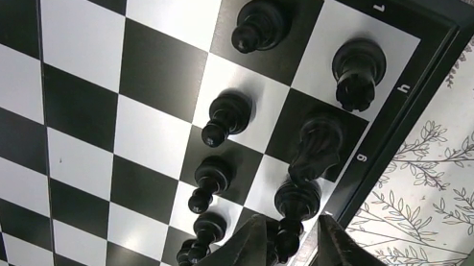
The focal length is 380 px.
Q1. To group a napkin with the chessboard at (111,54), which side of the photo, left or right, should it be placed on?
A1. left

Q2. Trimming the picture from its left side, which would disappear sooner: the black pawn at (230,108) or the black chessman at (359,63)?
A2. the black pawn

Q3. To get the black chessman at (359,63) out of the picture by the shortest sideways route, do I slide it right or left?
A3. right

